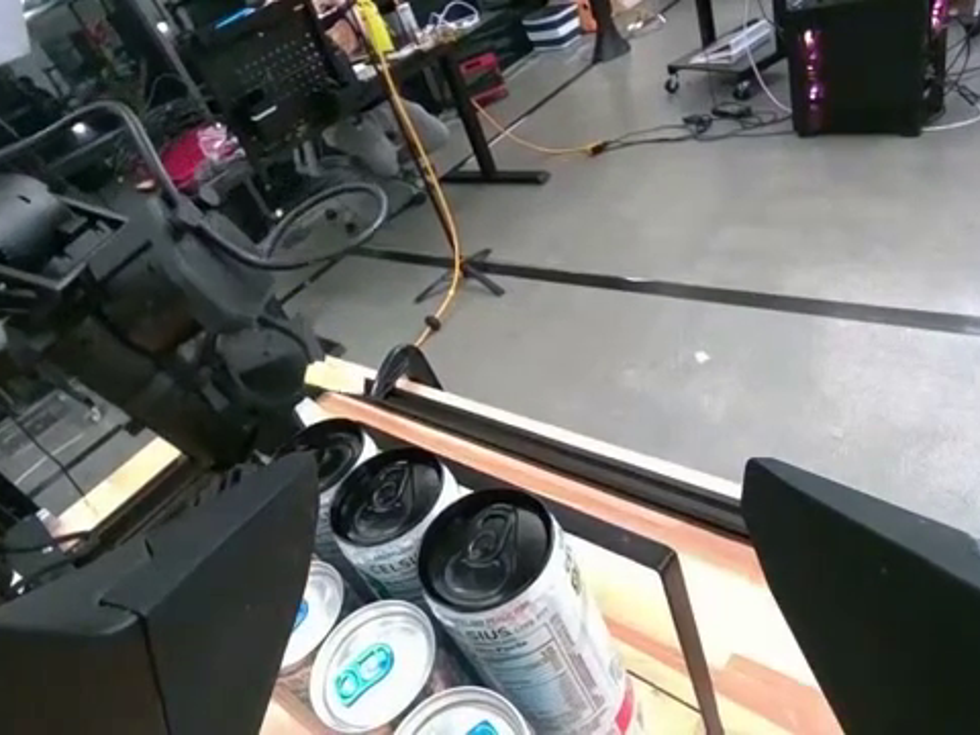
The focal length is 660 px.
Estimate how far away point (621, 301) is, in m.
2.217
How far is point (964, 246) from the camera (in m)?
1.827
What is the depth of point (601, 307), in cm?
222.9
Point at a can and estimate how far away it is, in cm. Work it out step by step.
Position in the image: (515, 609)
Opposite edges: (466, 653), (589, 596)
Span in pixels = sqrt((589 - 466)**2 + (653 - 596)**2) = 136 px
Actual span ~ 5.0 cm
Distance = focal length * actual span / span in pixels = 660 * 5.0 / 136 = 24.3 cm
